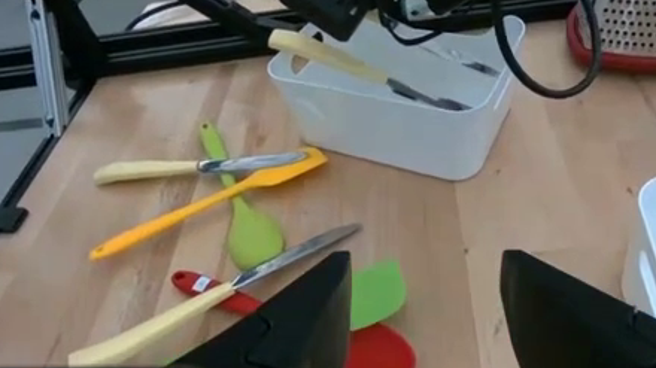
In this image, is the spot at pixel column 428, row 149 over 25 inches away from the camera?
nope
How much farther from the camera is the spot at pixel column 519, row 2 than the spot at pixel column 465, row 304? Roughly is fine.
8 inches
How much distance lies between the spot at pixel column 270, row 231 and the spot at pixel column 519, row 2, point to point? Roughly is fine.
15 inches
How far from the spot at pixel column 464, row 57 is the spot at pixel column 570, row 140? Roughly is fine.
5 inches
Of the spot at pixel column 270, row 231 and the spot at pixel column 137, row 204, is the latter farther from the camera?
yep
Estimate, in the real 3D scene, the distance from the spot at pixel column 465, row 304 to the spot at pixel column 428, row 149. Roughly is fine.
5 inches
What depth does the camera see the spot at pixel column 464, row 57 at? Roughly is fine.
17 inches
